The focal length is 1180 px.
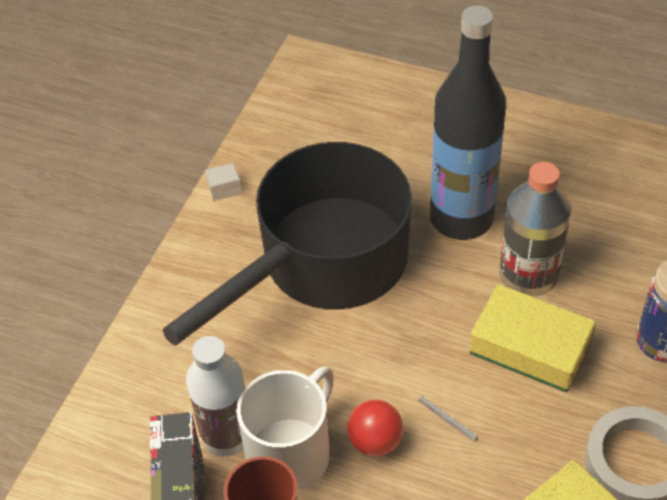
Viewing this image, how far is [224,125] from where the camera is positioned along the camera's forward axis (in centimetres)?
269.7

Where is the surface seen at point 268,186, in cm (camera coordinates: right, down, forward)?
(-7.2, -7.1, 133.0)

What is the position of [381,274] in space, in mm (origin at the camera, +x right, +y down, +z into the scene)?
(52, 27, 1290)

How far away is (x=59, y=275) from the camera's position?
2442mm

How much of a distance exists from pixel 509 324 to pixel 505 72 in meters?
1.624

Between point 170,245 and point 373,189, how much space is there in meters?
0.244

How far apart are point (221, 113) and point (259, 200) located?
1459 millimetres

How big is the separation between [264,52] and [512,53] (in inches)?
23.24

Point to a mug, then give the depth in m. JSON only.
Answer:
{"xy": [288, 420], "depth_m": 1.224}

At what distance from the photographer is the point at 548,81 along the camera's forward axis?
2.754 meters

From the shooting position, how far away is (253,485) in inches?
44.23

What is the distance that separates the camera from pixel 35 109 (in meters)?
2.751

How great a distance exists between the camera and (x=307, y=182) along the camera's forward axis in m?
1.383

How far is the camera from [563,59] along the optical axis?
9.184 feet

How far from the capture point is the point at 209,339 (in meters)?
1.108
